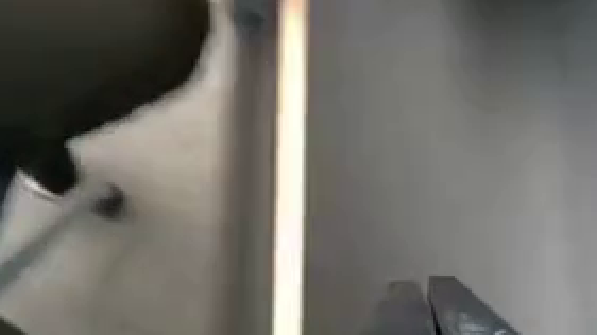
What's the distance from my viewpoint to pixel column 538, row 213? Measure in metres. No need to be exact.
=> approximately 0.24 m
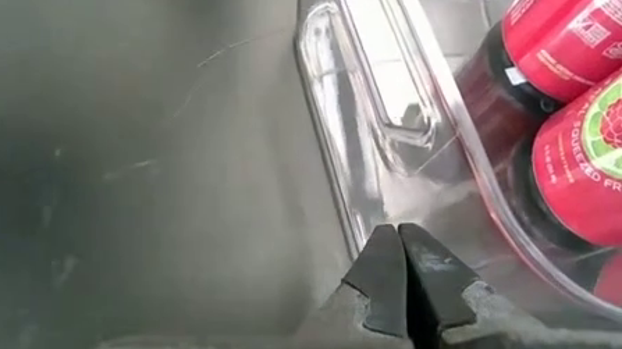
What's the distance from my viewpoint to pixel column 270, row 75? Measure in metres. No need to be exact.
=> approximately 0.20 m
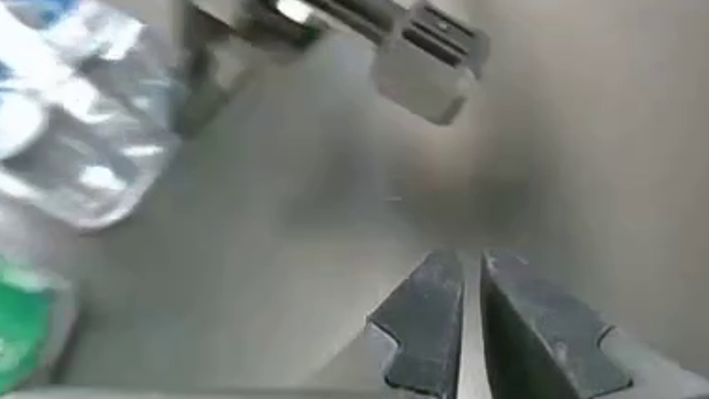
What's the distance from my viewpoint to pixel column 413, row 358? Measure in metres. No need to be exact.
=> approximately 0.07 m
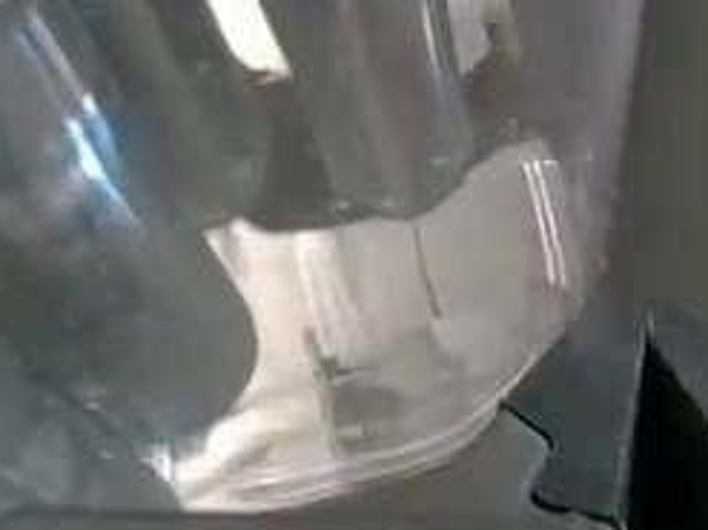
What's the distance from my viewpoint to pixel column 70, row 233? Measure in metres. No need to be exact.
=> approximately 0.15 m
